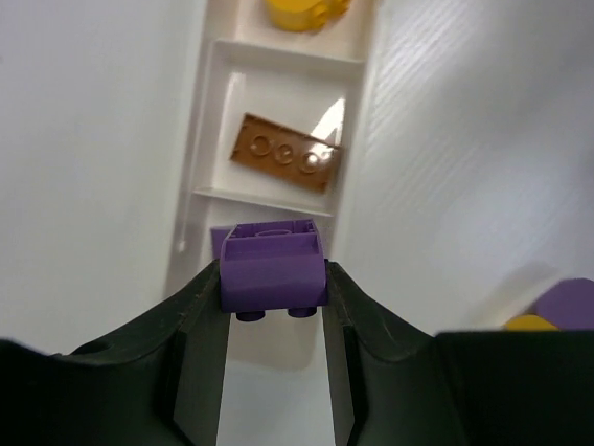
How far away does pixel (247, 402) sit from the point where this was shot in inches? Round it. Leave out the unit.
11
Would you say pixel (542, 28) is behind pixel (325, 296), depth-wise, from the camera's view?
Yes.
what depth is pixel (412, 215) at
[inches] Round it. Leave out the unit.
11
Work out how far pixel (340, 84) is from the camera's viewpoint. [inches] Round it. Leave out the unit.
10
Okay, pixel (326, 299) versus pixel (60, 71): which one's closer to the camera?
pixel (326, 299)
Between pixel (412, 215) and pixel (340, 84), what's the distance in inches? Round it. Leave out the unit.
4
